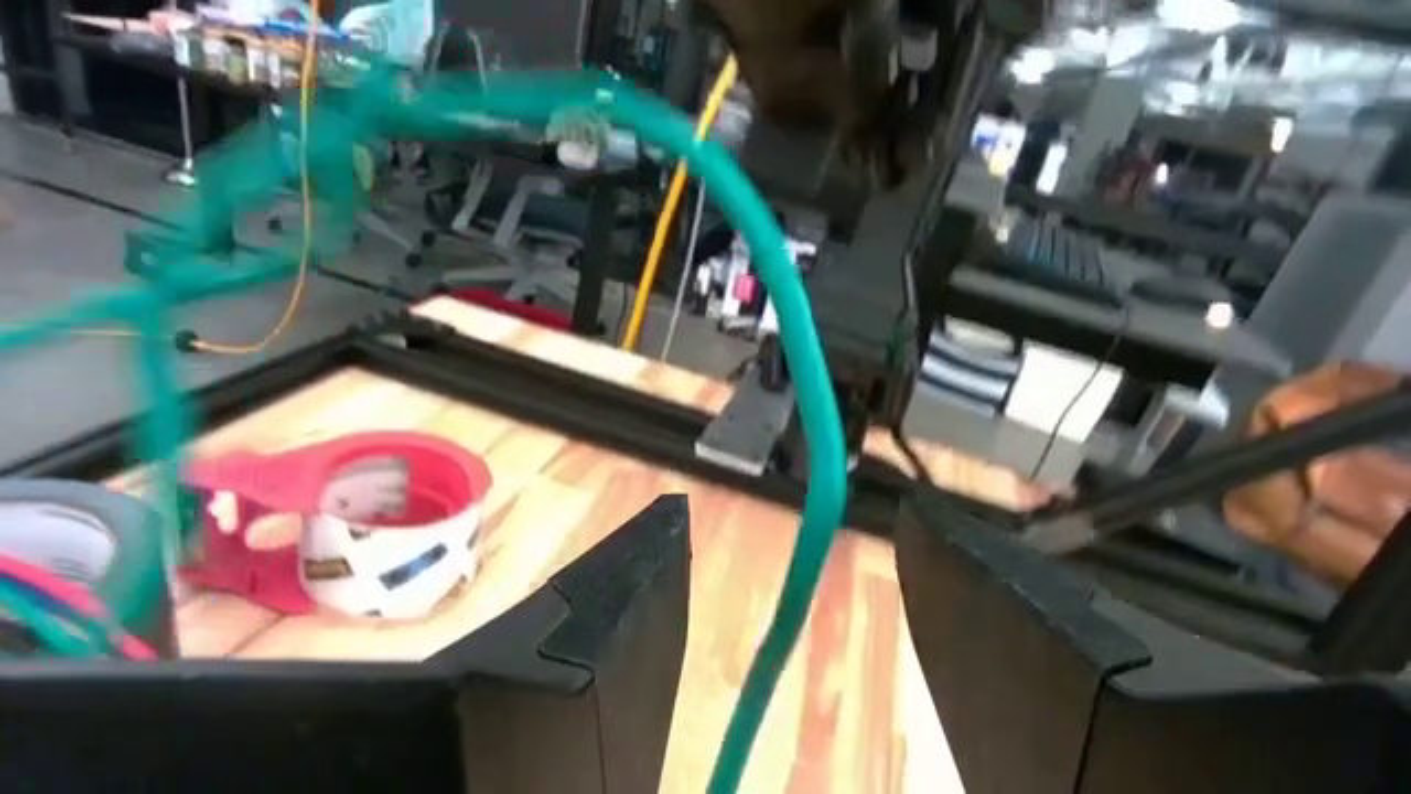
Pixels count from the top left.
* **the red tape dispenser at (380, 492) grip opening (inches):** 3.2
